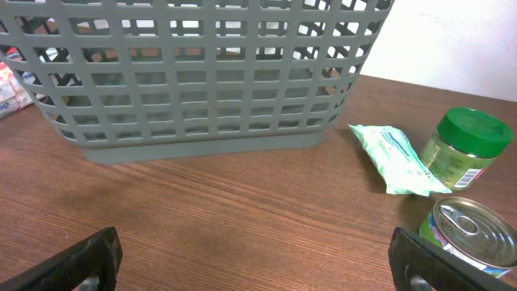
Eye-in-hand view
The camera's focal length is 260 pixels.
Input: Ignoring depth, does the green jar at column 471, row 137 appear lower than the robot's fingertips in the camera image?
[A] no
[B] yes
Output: [A] no
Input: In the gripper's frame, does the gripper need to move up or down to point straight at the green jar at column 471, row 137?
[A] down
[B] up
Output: [A] down
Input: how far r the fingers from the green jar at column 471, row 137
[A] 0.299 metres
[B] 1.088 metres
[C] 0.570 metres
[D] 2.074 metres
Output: [A] 0.299 metres
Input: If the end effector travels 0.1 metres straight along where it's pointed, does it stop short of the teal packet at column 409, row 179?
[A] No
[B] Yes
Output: [B] Yes
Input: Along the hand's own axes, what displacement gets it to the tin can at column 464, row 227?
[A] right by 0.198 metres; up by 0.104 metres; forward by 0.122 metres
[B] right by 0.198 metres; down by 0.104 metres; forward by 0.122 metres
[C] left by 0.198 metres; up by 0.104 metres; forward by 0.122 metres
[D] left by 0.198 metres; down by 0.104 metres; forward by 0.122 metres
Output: [B] right by 0.198 metres; down by 0.104 metres; forward by 0.122 metres
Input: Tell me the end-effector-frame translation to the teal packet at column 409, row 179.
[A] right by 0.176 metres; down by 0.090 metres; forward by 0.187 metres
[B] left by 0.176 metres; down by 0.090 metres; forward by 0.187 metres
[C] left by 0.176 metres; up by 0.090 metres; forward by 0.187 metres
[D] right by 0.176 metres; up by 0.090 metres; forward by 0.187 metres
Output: [A] right by 0.176 metres; down by 0.090 metres; forward by 0.187 metres
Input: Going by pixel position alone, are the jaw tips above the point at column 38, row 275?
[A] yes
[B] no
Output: [A] yes
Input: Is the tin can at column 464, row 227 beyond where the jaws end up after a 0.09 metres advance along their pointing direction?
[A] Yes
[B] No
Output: [A] Yes
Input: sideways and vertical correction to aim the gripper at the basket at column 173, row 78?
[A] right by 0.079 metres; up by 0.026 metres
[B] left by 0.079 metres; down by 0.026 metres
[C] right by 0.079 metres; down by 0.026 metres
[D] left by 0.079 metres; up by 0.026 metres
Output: [D] left by 0.079 metres; up by 0.026 metres
